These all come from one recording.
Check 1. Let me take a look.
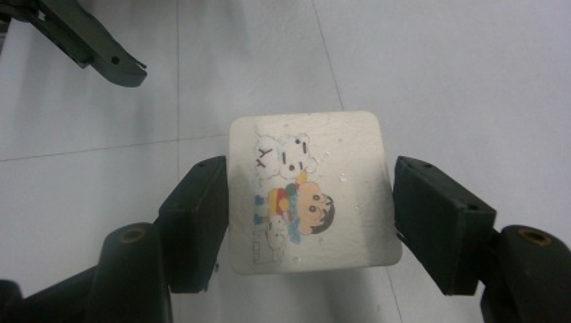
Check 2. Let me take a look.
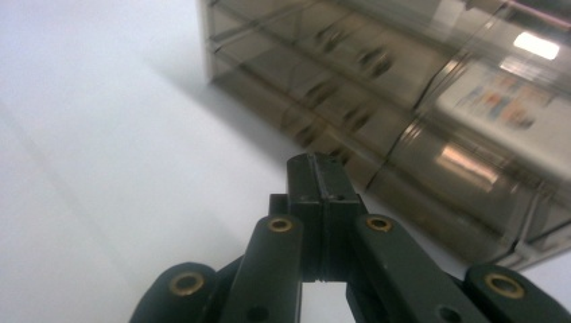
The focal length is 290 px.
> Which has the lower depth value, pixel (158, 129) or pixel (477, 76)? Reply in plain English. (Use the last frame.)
Weighing pixel (158, 129) against pixel (477, 76) for camera distance, the nearer is pixel (477, 76).
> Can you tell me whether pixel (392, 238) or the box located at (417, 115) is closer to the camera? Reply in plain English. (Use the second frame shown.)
Between pixel (392, 238) and the box located at (417, 115), the one more in the foreground is pixel (392, 238).
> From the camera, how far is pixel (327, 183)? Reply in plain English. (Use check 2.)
The distance between the camera and pixel (327, 183) comes out to 3.5 in.
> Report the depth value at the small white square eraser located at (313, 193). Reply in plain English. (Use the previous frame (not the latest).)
The small white square eraser located at (313, 193) is at a depth of 3.5 in.
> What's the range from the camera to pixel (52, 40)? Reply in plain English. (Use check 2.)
The picture puts pixel (52, 40) at a depth of 10.1 in.
